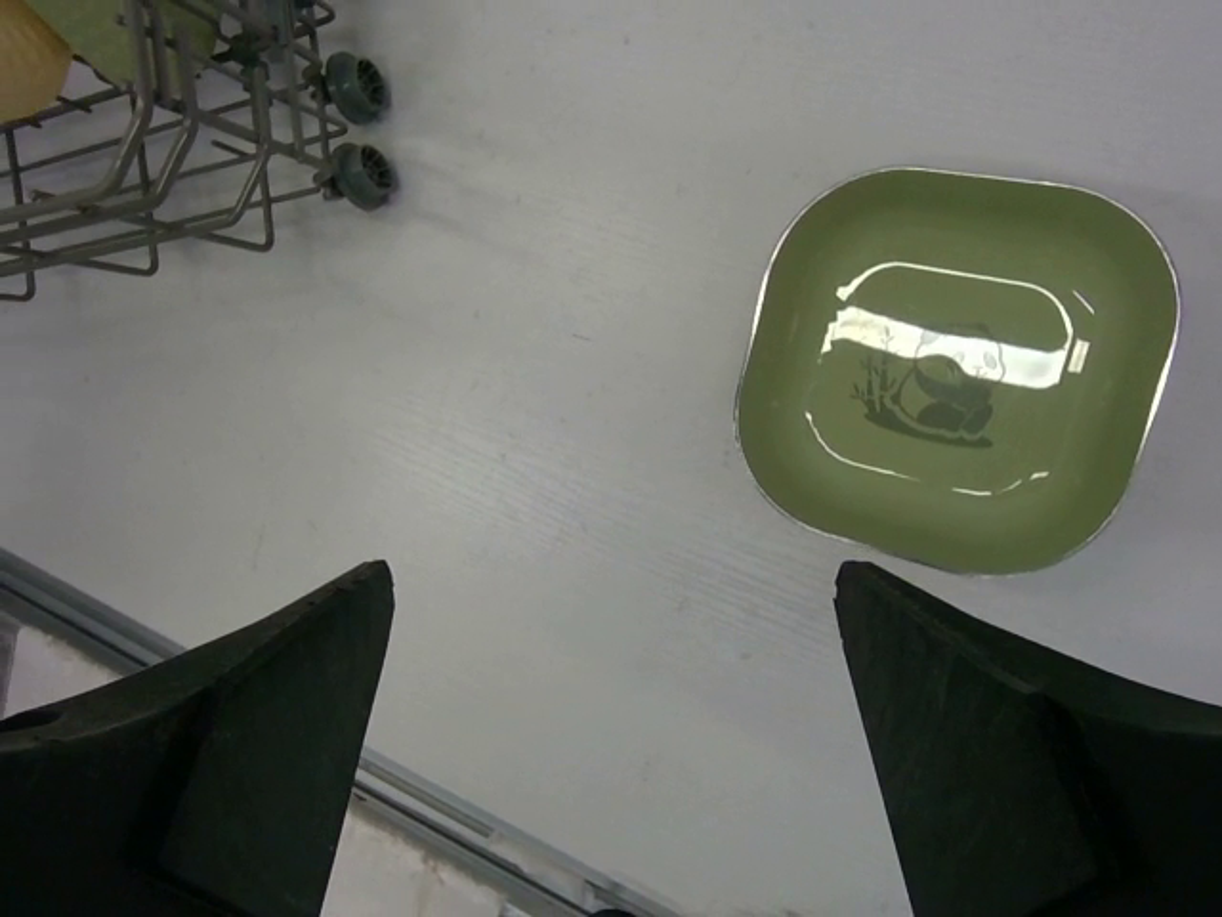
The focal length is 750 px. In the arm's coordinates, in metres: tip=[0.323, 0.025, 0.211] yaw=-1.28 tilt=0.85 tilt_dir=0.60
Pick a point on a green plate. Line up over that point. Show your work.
Green plate: at (965, 333)
Going straight down, the gripper lands at: (770, 491)
Gap right in the image ≈ 0.084 m
Gap up in the image ≈ 0.068 m
Image right, in the arm's axes = (cos(yaw), sin(yaw)) = (cos(-1.28), sin(-1.28)) = (0.287, -0.958)
Image up, in the arm's axes = (-sin(yaw), cos(yaw)) = (0.958, 0.287)
Move = gap right × image right + gap up × image up = 0.084 × (0.287, -0.958) + 0.068 × (0.958, 0.287) = (0.089, -0.061) m
Target = tip + move = (0.323, 0.025) + (0.089, -0.061) = (0.412, -0.036) m
Length of the move = √(0.089² + (-0.061)²) = 0.108 m
Lined up already (within 0.02 m)? 0.108 ≥ 0.02, so no
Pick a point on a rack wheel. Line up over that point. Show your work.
Rack wheel: at (354, 85)
Going straight down, the gripper lands at: (770, 491)
Gap right in the image ≈ -0.209 m
Gap up in the image ≈ 0.212 m
Image right, in the arm's axes = (cos(yaw), sin(yaw)) = (cos(-1.28), sin(-1.28)) = (0.287, -0.958)
Image up, in the arm's axes = (-sin(yaw), cos(yaw)) = (0.958, 0.287)
Move = gap right × image right + gap up × image up = -0.209 × (0.287, -0.958) + 0.212 × (0.958, 0.287) = (0.143, 0.261) m
Target = tip + move = (0.323, 0.025) + (0.143, 0.261) = (0.466, 0.286) m
Length of the move = √(0.143² + 0.261²) = 0.298 m
Lined up already (within 0.02 m)? 0.298 ≥ 0.02, so no
